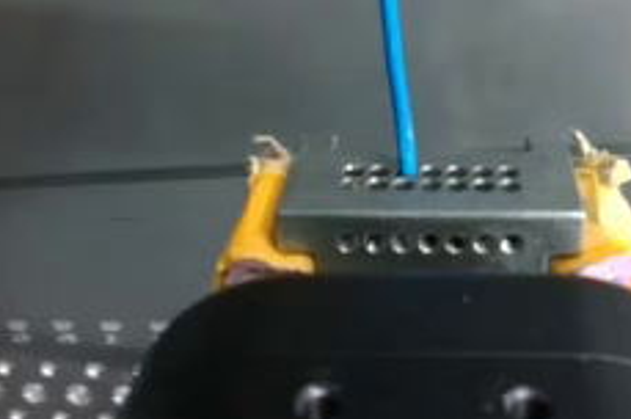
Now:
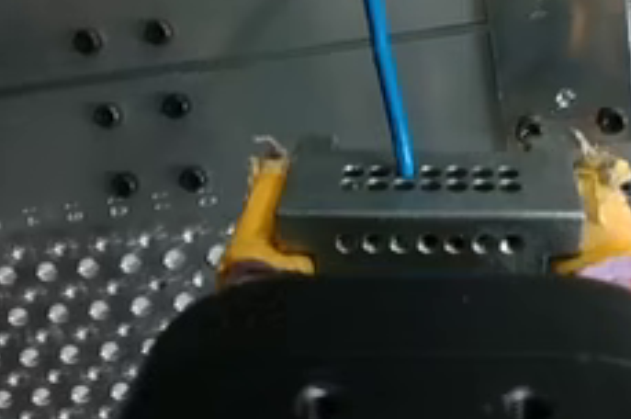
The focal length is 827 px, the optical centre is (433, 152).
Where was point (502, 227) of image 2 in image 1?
moved
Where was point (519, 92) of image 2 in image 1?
out of view
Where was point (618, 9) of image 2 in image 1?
out of view
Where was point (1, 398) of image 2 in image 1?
out of view
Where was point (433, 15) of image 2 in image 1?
out of view
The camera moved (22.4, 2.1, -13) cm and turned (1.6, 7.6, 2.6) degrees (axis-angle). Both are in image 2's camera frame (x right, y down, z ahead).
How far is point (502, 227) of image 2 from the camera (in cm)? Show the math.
Match in image 1: it moved, so can't triangulate
Estimated depth ≈ 11.2 cm
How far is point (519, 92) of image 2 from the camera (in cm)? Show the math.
Match in image 1: out of view, so can't triangulate
Estimated depth ≈ 33.3 cm
